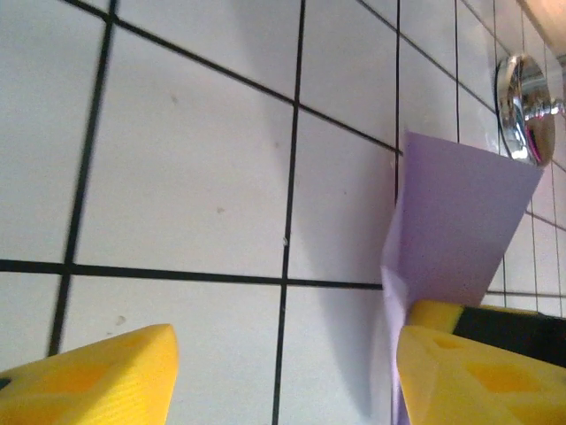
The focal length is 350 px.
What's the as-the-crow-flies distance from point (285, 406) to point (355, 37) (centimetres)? 23.6 centimetres
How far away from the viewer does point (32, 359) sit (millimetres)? 115 millimetres
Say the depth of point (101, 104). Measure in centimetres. 13.5 centimetres
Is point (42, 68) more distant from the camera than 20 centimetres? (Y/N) N
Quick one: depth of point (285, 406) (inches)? 7.0 inches
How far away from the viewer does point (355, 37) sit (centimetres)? 24.2 centimetres
